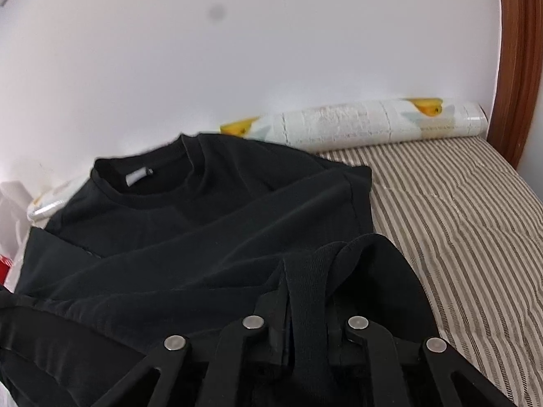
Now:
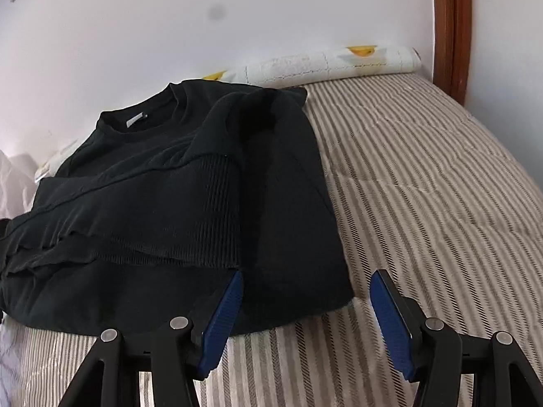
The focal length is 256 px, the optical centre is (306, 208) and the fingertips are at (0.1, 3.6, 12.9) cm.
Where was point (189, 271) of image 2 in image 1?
out of view
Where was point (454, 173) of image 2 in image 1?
[539, 308]
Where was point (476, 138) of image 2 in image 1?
out of view
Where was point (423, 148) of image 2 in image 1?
[512, 272]
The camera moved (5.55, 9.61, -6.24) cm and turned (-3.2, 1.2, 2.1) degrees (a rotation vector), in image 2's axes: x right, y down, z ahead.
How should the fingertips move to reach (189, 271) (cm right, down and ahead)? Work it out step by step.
In image 1: out of view, so can't triangulate
Estimated depth ≈ 14.9 cm
Right of the camera ≈ -7.6 cm
Down from the camera ≈ 4.0 cm
Offset = (right, down, depth) - fingertips = (-7.6, 4.0, 14.9) - (0.1, 3.6, 12.9) = (-7.7, 0.4, 2.0) cm
Between the fingers? no
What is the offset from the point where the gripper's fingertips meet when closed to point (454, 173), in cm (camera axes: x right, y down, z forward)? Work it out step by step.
In image 1: (539, 308)
Lens distortion: too large to triangulate
Estimated depth ≈ 19.5 cm
Right of the camera ≈ 12.9 cm
Down from the camera ≈ -3.1 cm
Offset = (right, down, depth) - fingertips = (12.9, -3.1, 19.5) - (0.1, 3.6, 12.9) = (12.8, -6.7, 6.6) cm
Between the fingers? no
